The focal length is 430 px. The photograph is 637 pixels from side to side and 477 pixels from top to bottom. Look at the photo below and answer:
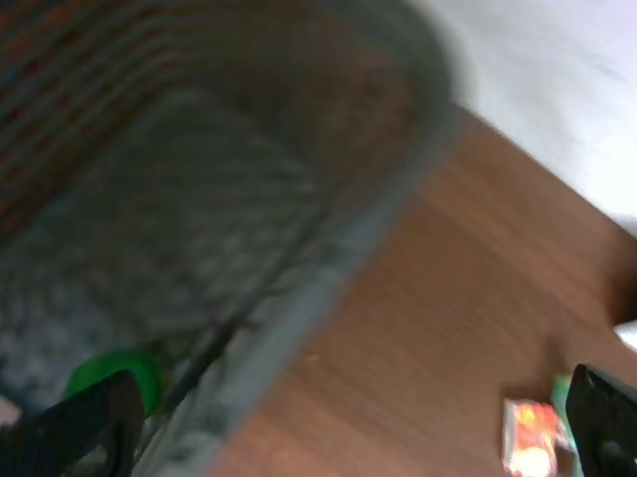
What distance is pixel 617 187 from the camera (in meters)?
0.526

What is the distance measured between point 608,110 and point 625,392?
493 mm

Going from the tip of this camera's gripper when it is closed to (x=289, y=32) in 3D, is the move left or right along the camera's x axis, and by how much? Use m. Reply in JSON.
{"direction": "left", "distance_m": 0.030}

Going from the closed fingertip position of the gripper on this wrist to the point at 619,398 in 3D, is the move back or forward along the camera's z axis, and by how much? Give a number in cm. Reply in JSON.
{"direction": "back", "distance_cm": 2.0}

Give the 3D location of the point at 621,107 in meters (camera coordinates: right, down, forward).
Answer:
(0.332, -0.143, 0.439)

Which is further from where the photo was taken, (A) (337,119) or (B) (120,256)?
(B) (120,256)

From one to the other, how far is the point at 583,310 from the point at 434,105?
0.437 m

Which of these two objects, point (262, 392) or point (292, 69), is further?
point (292, 69)

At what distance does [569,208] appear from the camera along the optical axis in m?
0.570

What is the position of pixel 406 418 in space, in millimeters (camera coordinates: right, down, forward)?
(102, 206, 485)

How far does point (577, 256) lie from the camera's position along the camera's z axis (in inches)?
21.87

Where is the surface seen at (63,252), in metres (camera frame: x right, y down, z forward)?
(-0.253, 0.014, 0.452)

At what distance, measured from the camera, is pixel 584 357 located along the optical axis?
525 millimetres

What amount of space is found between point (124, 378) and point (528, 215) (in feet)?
1.878

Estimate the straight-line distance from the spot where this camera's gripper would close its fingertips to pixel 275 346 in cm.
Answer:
12.1

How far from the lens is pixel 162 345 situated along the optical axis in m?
0.444

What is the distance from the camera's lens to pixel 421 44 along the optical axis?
10.52 inches

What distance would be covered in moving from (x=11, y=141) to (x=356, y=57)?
0.288m

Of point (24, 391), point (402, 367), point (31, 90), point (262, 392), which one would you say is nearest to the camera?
point (262, 392)

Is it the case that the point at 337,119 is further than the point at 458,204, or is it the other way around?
the point at 458,204

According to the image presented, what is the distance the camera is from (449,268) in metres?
0.531

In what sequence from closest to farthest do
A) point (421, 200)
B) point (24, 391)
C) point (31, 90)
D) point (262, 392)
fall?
point (262, 392), point (31, 90), point (24, 391), point (421, 200)

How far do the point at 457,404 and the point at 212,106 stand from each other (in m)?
0.447

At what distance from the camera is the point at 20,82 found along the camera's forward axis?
34.6 cm

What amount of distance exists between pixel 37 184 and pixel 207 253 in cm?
16.5

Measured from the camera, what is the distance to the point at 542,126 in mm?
530

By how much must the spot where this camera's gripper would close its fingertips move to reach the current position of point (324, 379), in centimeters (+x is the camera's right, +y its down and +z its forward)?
(0.0, 12.5, 39.0)
